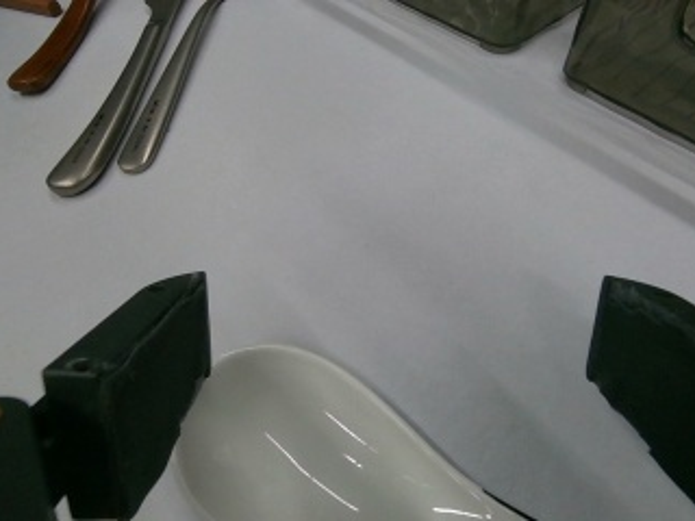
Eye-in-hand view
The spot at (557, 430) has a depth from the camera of 4.5 inches.
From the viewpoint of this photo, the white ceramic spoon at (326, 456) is 4.4 inches away.
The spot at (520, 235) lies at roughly 5.8 inches from the camera.
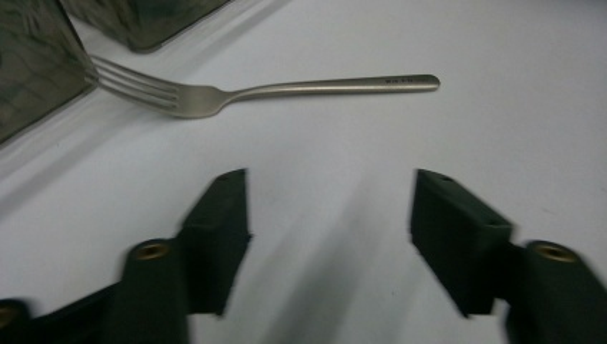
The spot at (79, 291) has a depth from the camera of 4.4 inches.
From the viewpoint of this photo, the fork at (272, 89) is 6.7 inches away.
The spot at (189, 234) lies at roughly 2.6 inches from the camera.
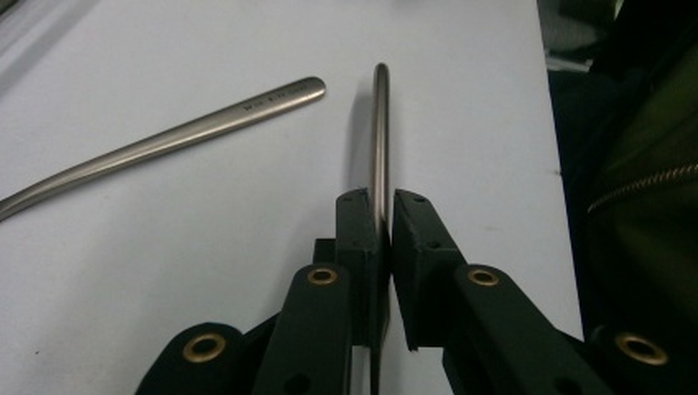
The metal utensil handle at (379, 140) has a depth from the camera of 5.4 inches.
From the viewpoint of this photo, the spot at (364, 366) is 4.1 inches away.
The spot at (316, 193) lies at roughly 5.3 inches from the camera.
